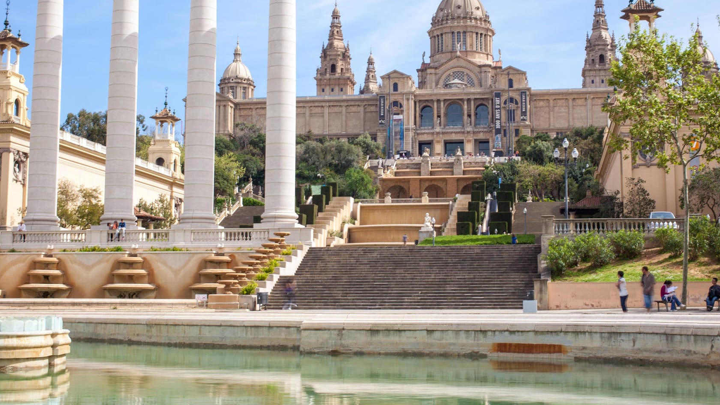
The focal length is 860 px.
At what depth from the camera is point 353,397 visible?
18.4 metres

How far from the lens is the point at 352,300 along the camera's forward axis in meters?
34.4

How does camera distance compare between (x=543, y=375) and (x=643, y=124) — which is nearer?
(x=543, y=375)

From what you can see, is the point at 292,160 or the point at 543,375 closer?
the point at 543,375

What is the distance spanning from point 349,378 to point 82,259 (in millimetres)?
23709

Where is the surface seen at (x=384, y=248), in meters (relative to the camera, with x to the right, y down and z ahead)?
(1.17, 2.19, 41.28)

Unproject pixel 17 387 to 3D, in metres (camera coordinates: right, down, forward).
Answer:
(-7.60, 4.10, 19.17)

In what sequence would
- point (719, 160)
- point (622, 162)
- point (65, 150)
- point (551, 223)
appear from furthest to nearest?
point (65, 150), point (622, 162), point (551, 223), point (719, 160)

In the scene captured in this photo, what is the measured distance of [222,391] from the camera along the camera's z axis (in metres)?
19.0

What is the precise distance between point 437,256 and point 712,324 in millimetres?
19062

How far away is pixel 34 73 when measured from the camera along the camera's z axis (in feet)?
145

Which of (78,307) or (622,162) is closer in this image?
(78,307)

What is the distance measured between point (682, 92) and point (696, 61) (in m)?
1.56

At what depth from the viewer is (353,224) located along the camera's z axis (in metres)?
62.6

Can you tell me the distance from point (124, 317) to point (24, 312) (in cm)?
598

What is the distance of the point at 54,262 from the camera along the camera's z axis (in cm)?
4073

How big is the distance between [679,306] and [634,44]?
10120 mm

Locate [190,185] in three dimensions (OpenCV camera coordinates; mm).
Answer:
(-8505, -851, 43212)

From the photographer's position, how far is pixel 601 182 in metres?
79.9

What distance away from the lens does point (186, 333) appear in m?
25.3

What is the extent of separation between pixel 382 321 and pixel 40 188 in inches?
1049

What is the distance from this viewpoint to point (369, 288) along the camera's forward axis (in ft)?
117

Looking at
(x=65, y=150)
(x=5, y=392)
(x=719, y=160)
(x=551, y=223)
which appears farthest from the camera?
(x=65, y=150)
